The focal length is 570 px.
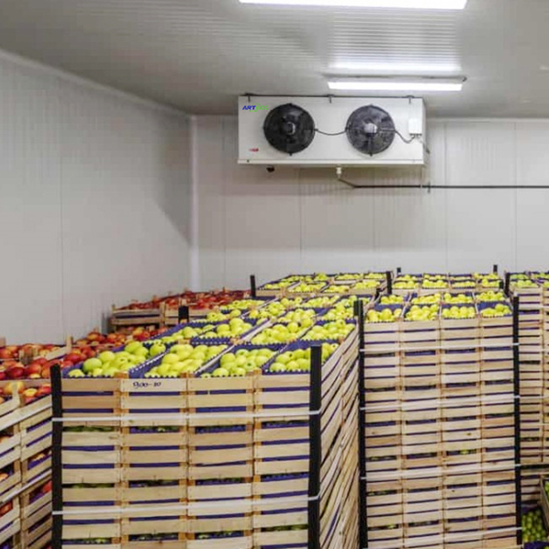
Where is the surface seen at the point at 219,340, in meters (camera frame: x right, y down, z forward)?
(-0.28, 0.33, 2.84)

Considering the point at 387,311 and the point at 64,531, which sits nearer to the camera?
the point at 64,531

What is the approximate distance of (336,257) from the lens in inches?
297

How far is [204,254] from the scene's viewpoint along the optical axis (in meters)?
7.58

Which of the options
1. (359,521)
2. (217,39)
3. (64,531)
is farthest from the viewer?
(217,39)

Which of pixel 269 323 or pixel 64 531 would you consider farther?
pixel 269 323

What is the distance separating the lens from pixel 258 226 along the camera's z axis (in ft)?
24.8

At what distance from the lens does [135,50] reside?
446 centimetres

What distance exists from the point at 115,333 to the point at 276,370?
324cm

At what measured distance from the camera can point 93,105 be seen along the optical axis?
17.8 ft

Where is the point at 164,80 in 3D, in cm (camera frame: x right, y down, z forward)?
(-106, -187, 545)

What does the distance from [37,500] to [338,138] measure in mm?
4549

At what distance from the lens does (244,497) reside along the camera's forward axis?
2035 millimetres

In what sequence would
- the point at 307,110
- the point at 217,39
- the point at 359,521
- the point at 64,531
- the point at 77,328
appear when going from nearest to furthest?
the point at 64,531
the point at 359,521
the point at 217,39
the point at 77,328
the point at 307,110

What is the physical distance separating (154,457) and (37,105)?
11.6 ft

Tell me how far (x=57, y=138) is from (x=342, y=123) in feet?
9.37

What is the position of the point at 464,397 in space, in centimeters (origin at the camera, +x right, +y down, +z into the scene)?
(119, 77, 356)

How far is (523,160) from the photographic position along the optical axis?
743cm

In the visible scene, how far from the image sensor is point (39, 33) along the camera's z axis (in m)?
3.97

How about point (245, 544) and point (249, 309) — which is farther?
point (249, 309)

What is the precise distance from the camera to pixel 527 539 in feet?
14.8

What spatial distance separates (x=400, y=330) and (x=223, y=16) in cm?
233

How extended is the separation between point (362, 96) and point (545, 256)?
3475mm
